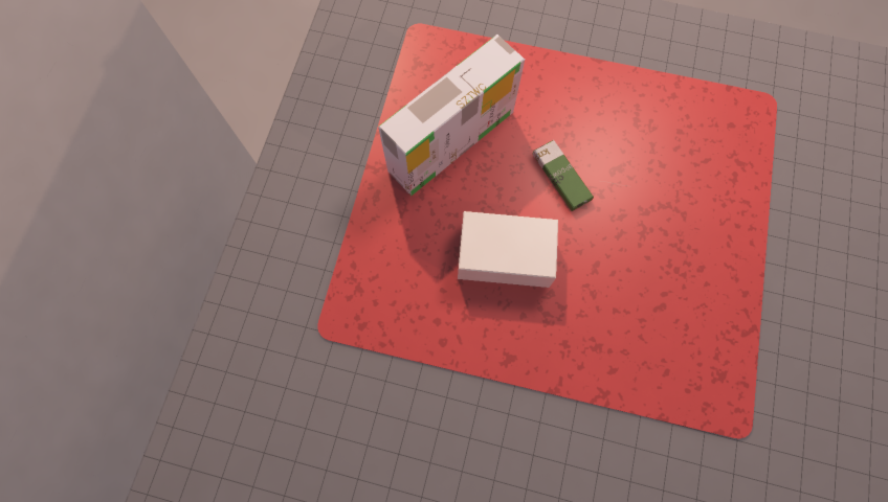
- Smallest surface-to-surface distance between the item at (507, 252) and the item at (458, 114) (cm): 4.3 centimetres
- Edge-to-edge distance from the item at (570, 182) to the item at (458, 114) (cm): 3.7 centimetres
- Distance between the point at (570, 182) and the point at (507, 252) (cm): 8.3 centimetres
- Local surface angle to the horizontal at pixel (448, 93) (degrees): 0°
